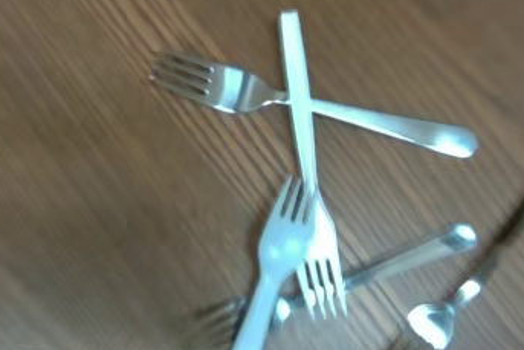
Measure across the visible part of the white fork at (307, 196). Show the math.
Real size ≈ 17.3 cm
Endpoints: (281, 13), (325, 314)
Apparent size = √((325 - 281)² + (314 - 13)²) = 304 px
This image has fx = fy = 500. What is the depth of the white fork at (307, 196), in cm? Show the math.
Distance = focal length · real size / apparent size = 500 · 17.3 / 304 = 28.5 cm
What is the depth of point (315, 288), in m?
0.283
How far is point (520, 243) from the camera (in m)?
0.294
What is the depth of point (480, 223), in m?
0.292
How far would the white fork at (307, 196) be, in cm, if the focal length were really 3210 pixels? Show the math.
Distance = focal length · real size / apparent size = 3210 · 17.3 / 304 = 182.7 cm
